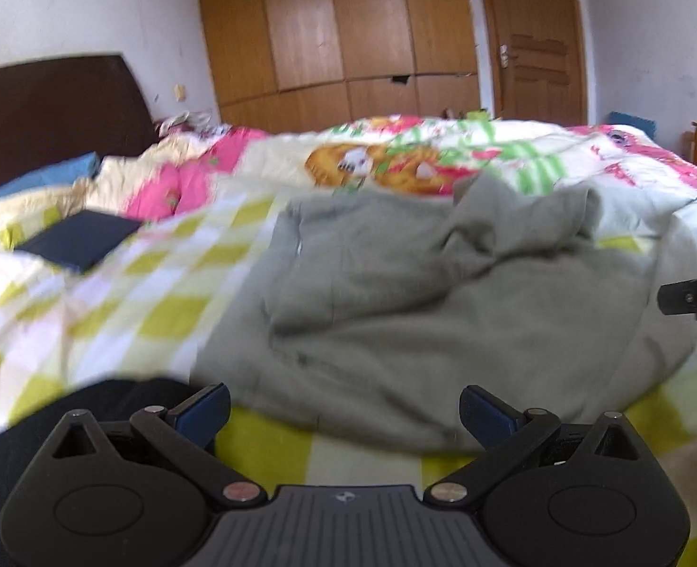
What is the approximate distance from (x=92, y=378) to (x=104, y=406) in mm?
98

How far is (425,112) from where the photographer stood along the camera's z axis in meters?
1.927

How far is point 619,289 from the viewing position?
22.5 cm

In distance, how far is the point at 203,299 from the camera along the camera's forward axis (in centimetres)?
28.6

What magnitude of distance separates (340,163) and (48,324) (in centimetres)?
54.8

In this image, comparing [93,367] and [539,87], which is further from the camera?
[539,87]

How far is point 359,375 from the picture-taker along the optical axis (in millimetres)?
196

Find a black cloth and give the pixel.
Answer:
(34, 430)

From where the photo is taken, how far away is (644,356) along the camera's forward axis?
0.514 ft

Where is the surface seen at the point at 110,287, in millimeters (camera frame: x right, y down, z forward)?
(-270, 1, 335)

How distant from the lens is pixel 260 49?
175.2cm

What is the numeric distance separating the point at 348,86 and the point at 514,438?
7.100ft

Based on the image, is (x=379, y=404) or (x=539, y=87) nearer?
(x=379, y=404)

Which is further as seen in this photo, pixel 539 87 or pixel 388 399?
pixel 539 87

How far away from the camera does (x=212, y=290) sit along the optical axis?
0.299m

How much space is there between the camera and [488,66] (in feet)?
7.049

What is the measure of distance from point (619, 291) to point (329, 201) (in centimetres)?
29.9

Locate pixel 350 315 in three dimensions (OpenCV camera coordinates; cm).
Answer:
(0.2, 2.0, 22.7)
